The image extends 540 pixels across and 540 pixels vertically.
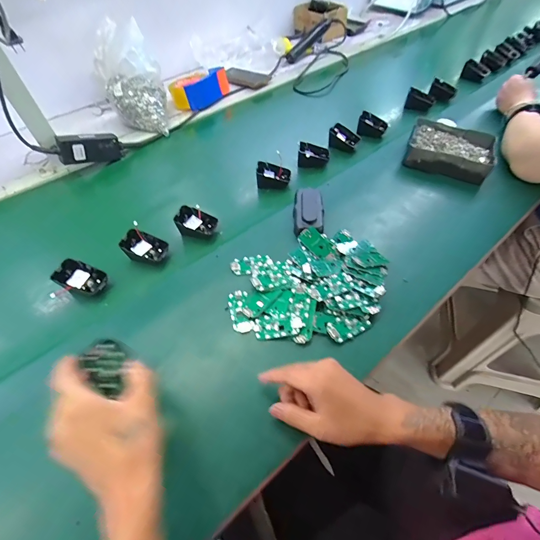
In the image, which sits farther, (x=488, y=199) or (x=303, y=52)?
(x=303, y=52)

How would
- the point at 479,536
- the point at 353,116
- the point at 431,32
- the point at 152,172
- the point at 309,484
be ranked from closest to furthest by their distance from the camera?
the point at 479,536 < the point at 309,484 < the point at 152,172 < the point at 353,116 < the point at 431,32

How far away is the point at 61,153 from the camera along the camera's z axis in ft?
2.00

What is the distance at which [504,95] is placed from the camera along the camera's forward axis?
0.78m

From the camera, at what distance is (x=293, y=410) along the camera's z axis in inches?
13.21

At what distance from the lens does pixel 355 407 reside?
317 mm

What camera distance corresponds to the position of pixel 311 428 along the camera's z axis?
1.055 feet

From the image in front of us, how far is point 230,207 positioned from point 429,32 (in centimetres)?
111.6

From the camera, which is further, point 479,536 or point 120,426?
point 479,536

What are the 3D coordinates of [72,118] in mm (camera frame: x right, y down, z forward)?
(-532, -408, 826)

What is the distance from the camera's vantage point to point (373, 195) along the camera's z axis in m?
0.60

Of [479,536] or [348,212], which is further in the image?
[348,212]

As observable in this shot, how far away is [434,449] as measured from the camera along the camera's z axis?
1.072ft

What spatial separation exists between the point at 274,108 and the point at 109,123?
1.491ft

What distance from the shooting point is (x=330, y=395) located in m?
0.32

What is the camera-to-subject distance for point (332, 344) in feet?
1.36

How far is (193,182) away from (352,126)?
0.55m

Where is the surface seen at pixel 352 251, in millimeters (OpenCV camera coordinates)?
(132, -30, 492)

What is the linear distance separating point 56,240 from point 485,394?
54.96 inches

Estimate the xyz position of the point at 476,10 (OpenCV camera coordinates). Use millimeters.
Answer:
(795, -1001, 1182)

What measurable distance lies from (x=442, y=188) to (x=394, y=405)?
468mm

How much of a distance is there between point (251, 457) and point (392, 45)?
1.39m

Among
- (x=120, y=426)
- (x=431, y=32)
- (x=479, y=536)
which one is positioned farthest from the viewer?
(x=431, y=32)
